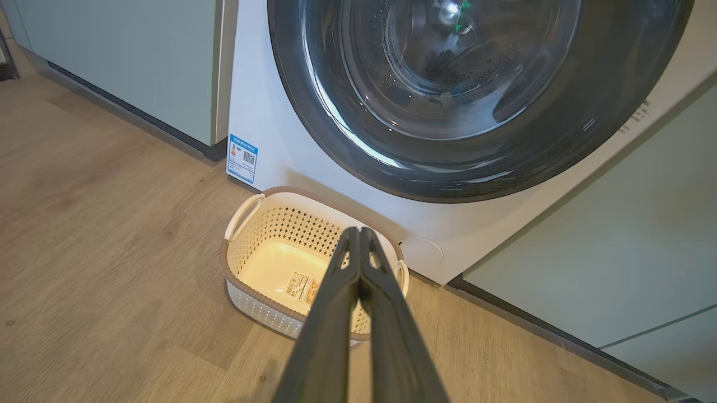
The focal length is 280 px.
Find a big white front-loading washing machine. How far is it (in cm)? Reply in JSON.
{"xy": [437, 109], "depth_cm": 42.8}
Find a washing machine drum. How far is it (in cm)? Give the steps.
Position in the image: (459, 95)
Opposite edges: (291, 101), (642, 101)
Size in pixels = 642 − 291 = 351 px
Real size ≈ 46.1 cm
Distance from the camera = focal length × real size ÷ size in pixels = 280 × 46.1 ÷ 351 = 36.8 cm
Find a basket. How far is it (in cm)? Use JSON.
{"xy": [287, 224], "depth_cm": 59.1}
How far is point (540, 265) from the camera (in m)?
0.544
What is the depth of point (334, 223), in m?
0.573
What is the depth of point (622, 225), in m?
0.438
